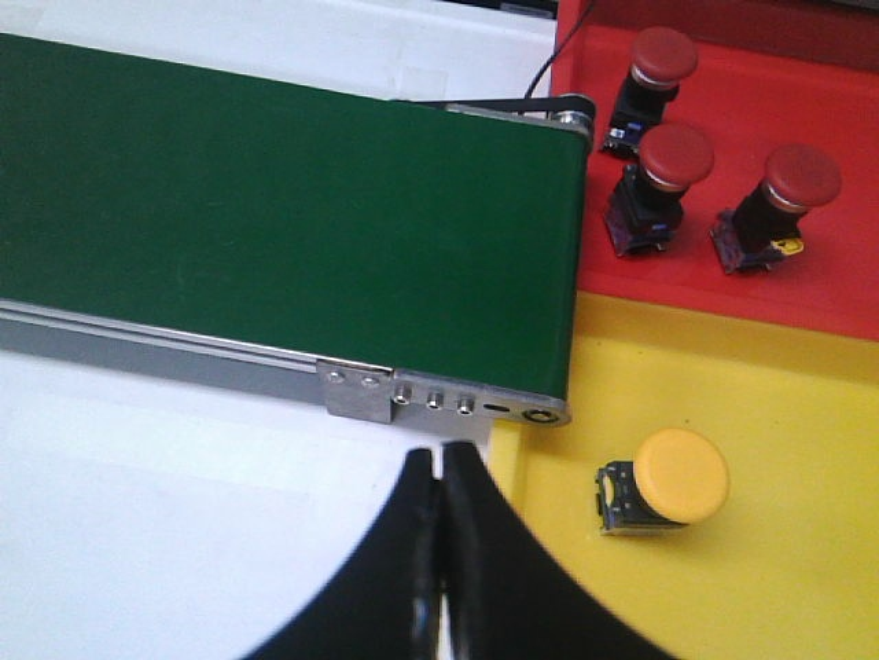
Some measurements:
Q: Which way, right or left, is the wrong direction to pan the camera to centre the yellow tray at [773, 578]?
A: Left.
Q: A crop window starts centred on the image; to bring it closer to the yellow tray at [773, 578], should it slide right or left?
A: Right.
